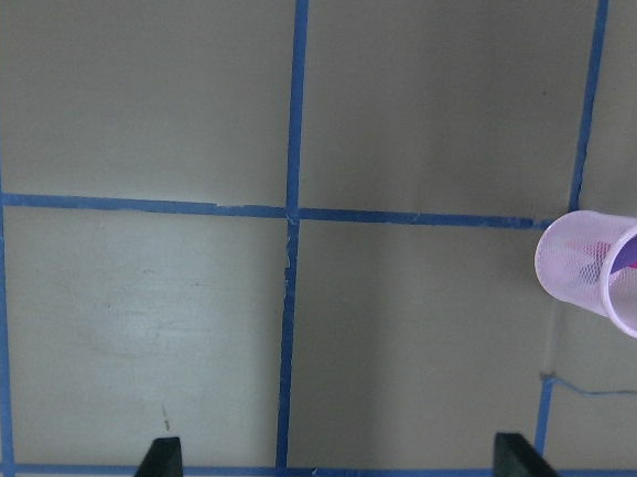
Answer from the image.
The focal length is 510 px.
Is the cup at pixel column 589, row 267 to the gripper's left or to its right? Right, as far as I can tell.
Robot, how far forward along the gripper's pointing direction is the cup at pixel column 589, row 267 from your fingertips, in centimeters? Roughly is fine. Around 23cm to go.
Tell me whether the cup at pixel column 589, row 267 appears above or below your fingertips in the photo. In the photo, the cup at pixel column 589, row 267 is above the fingertips.
